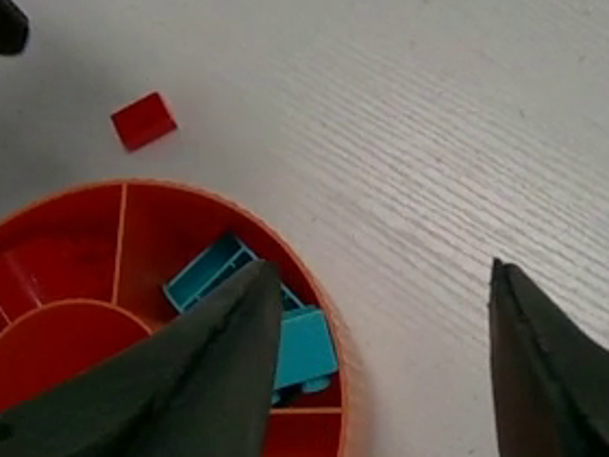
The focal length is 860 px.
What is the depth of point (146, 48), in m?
0.396
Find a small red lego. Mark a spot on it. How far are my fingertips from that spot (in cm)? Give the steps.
Where the fingertips would meet: pixel (384, 281), depth ≈ 14.9 cm
Small red lego: pixel (146, 118), depth ≈ 37.7 cm
Forward = object depth - fingertip depth = 37.7 - 14.9 = 22.8 cm
Right of the fingertips ≈ -11.5 cm
Down from the fingertips ≈ -4.7 cm
Total distance = √(forward² + right² + down²) = √(22.8² + (-11.5)² + (-4.7)²) = 26.0 cm
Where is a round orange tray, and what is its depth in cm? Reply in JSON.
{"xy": [35, 320], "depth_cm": 24.3}
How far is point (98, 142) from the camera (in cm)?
38.4
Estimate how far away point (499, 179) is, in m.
0.368
